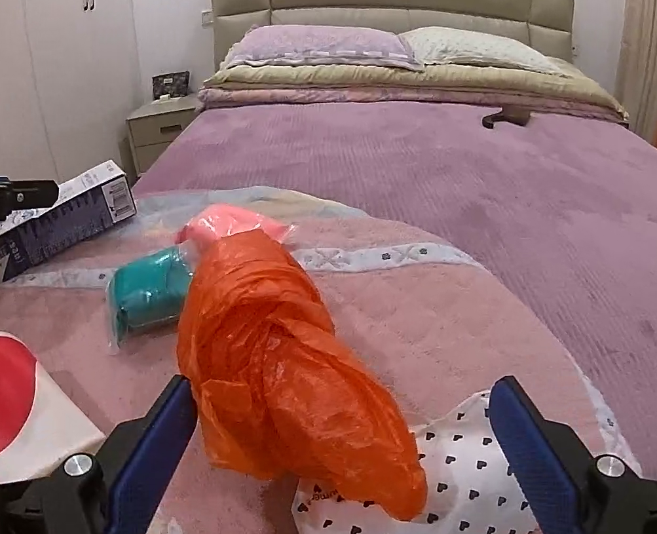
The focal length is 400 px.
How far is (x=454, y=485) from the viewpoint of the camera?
0.370ft

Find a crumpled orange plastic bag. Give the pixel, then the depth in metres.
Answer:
(283, 370), 0.113 metres

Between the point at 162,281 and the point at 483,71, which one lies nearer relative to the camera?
the point at 162,281

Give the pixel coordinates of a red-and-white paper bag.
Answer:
(1, 409)

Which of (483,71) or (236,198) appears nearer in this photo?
(236,198)

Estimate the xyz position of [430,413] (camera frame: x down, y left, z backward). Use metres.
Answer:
(0.060, -0.041, -0.153)

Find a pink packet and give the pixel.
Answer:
(230, 223)

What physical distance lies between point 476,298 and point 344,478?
131 mm

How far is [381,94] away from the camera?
1308 millimetres

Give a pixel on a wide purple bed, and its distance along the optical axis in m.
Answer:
[545, 219], 0.649 m

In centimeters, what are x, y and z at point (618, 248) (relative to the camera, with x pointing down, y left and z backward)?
(-3.5, -50.2, -57.1)

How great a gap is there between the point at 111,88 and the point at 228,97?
88.2 cm

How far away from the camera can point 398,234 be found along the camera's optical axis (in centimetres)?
24.5

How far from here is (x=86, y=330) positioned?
0.648 ft

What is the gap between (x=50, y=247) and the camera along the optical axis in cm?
25.8

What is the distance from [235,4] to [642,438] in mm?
2096

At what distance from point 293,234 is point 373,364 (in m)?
0.11

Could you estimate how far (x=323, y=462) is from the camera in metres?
0.11

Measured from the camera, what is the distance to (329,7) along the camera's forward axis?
162.1cm

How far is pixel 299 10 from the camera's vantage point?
1.62 metres

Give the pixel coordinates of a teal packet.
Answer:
(149, 291)

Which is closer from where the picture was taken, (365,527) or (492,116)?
(365,527)
